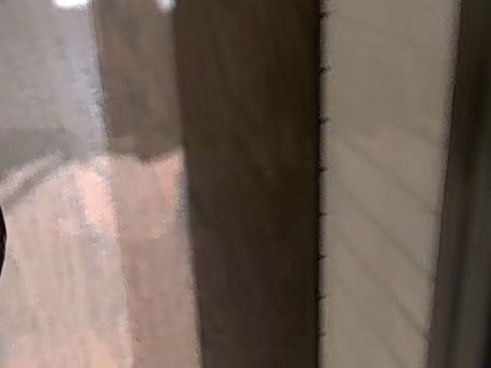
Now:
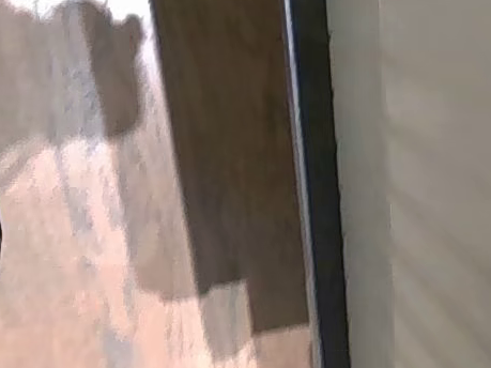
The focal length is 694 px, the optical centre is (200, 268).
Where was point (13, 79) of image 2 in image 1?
out of view
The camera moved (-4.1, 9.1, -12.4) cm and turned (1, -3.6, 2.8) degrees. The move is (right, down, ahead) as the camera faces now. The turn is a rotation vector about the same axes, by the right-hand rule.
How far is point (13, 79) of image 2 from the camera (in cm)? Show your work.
Match in image 1: out of view, so can't triangulate
Estimated depth ≈ 51.3 cm
